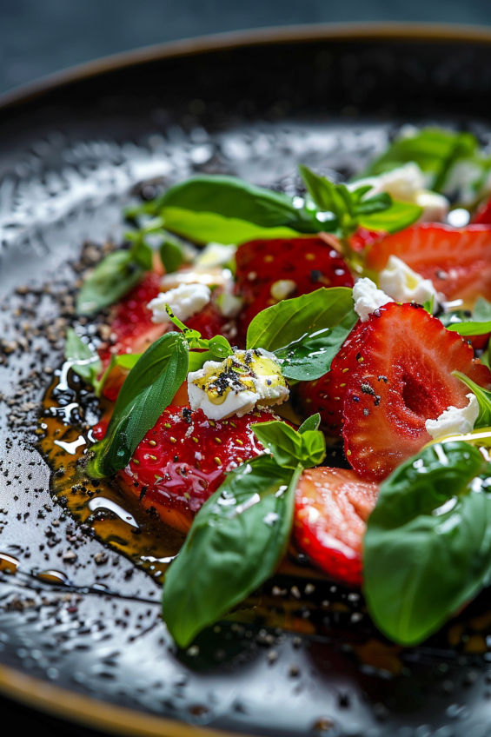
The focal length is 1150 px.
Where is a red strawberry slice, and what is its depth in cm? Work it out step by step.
Position in the image: (188, 460)
Opposite edges: (139, 496), (268, 411)
Apparent span = √((268 - 139)² + (496 - 411)²) = 154 px
Real span ≈ 2.9 cm
Distance from the camera = focal length · real span / apparent span = 1150 · 2.9 / 154 = 21.7 cm
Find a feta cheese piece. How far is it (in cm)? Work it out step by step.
Position in the image: (237, 384)
Opposite edges: (188, 395), (281, 375)
Apparent span = √((281 - 188)² + (395 - 375)²) = 95 px
Real span ≈ 1.8 cm
Distance from the camera = focal length · real span / apparent span = 1150 · 1.8 / 95 = 21.8 cm
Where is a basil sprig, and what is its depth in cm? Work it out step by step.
Position in the image: (237, 534)
Opposite edges: (175, 640), (317, 417)
Apparent span = √((317 - 175)² + (640 - 417)²) = 264 px
Real span ≈ 4.5 cm
Distance from the camera = focal length · real span / apparent span = 1150 · 4.5 / 264 = 19.6 cm
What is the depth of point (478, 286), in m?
0.260
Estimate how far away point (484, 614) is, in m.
0.204
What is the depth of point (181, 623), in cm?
19.3
